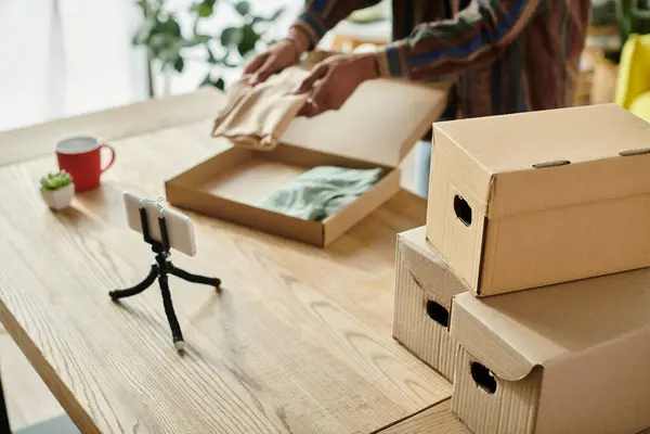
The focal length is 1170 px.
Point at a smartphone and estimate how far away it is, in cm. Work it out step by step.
Pixel: (171, 219)
Edge pixels: (124, 198), (195, 244)
Size in pixels = sqrt((195 - 124)**2 + (244 - 198)**2) = 85 px
Physical size ~ 13.1 cm
Distance = focal length * physical size / size in pixels = 1170 * 13.1 / 85 = 180.3 cm
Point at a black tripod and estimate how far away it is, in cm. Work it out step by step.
Pixel: (161, 276)
Edge pixels: (144, 208), (181, 349)
Size in pixels = sqrt((181 - 144)**2 + (349 - 208)**2) = 146 px
Physical size ~ 22.8 cm
Distance = focal length * physical size / size in pixels = 1170 * 22.8 / 146 = 182.7 cm
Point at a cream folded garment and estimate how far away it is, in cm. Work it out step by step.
Pixel: (260, 110)
Edge pixels: (213, 136), (308, 73)
Size in pixels = sqrt((308 - 213)**2 + (136 - 73)**2) = 114 px
Physical size ~ 21.1 cm
Distance = focal length * physical size / size in pixels = 1170 * 21.1 / 114 = 216.6 cm
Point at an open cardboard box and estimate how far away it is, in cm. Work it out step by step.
Pixel: (313, 147)
Edge pixels: (170, 203), (445, 103)
Size in pixels = sqrt((445 - 170)**2 + (203 - 103)**2) = 293 px
Physical size ~ 55.5 cm
Distance = focal length * physical size / size in pixels = 1170 * 55.5 / 293 = 221.6 cm
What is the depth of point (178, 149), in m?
2.328
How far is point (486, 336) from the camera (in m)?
1.538
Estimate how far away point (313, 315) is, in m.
1.812
